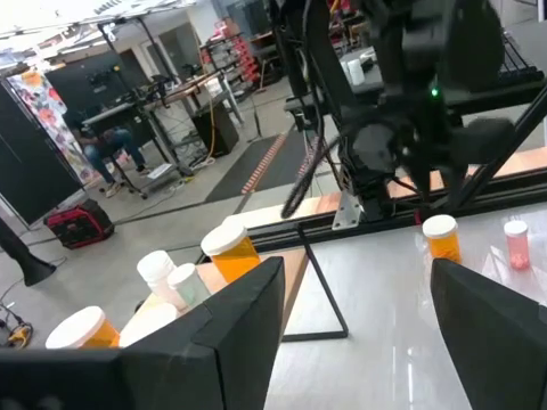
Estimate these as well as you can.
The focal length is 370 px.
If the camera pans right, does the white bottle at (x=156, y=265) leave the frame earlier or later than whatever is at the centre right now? Earlier.
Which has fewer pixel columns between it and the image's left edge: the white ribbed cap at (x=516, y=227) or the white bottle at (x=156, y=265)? The white bottle.
